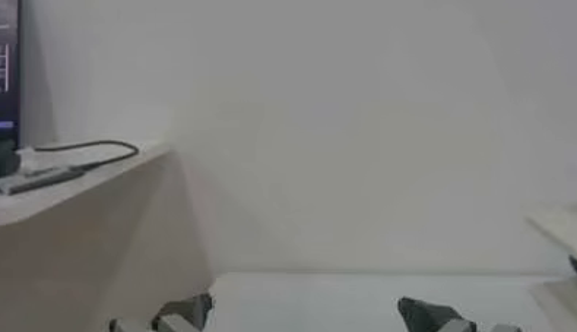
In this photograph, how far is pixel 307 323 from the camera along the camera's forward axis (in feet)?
1.887

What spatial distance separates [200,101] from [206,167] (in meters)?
0.097

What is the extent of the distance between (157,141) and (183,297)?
9.87 inches

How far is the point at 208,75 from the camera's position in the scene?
69.9 cm

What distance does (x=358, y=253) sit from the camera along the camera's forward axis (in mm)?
700

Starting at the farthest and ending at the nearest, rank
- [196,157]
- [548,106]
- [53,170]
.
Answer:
[196,157] → [548,106] → [53,170]

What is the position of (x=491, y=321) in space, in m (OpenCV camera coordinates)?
(0.238, 0.181, 0.552)

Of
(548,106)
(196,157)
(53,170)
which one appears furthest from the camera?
(196,157)

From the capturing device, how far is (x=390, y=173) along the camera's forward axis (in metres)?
0.677

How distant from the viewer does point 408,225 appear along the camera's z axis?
2.242 feet

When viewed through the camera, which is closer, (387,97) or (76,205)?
(387,97)

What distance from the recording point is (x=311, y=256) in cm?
71.3

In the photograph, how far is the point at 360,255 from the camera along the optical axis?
700 mm

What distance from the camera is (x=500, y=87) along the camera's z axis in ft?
2.096

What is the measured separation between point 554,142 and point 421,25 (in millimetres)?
236

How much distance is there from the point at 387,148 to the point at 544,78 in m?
0.219

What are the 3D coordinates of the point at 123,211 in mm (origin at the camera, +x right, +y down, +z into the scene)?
(-259, 71, 752)

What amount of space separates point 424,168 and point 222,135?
292 mm

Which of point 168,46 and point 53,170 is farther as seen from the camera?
point 168,46

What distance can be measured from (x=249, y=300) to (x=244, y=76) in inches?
12.25

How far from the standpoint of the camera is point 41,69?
741 mm

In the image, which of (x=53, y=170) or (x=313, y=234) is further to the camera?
(x=313, y=234)

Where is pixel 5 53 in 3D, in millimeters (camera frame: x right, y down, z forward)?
(-426, -169, 725)
